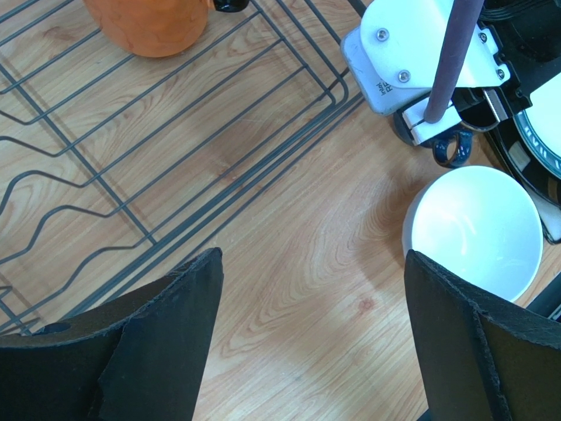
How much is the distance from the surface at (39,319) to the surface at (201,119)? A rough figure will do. Estimated: 21 cm.
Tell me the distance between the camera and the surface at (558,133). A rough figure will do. The camera is 35 cm from the surface at (558,133).
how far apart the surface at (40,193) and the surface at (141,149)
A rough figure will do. About 9 cm.
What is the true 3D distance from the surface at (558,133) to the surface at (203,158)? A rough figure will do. Estimated: 34 cm.
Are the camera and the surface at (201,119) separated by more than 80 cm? No
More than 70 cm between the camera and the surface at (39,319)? No
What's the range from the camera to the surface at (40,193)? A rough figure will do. About 32 cm.
